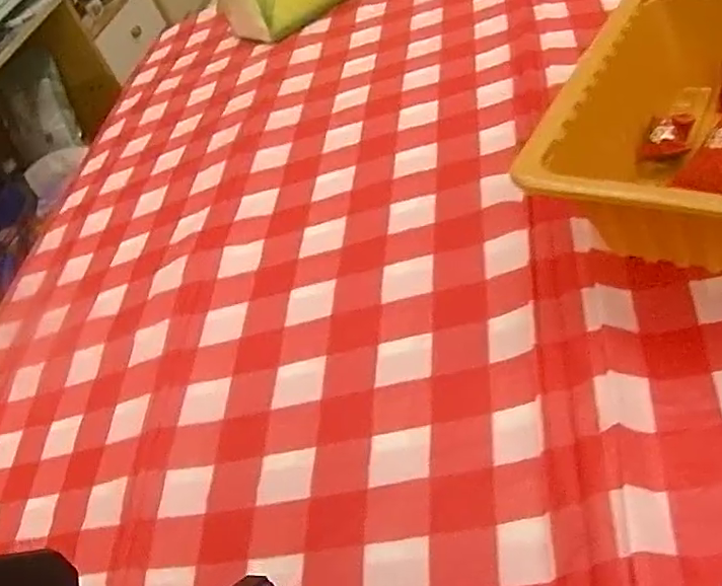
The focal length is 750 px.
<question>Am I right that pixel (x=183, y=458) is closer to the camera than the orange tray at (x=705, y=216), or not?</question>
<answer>no</answer>
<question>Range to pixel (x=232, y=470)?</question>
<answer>I'd estimate 35.9 cm.</answer>
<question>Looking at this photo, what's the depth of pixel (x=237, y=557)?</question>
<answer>Around 32.3 cm.</answer>
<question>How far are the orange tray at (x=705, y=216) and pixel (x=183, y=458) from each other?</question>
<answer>Just about 27.6 cm.</answer>
